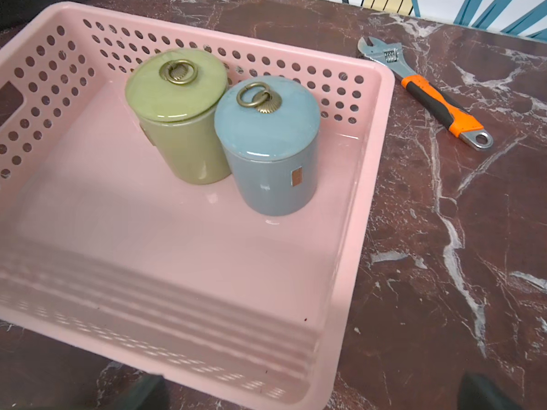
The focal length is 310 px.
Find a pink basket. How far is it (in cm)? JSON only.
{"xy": [51, 227], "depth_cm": 28.6}
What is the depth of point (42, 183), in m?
0.31
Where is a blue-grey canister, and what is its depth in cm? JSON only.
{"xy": [268, 111], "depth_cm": 22.3}
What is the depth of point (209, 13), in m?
0.44
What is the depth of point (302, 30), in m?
0.42
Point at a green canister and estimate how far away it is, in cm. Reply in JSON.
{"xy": [176, 86], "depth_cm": 23.5}
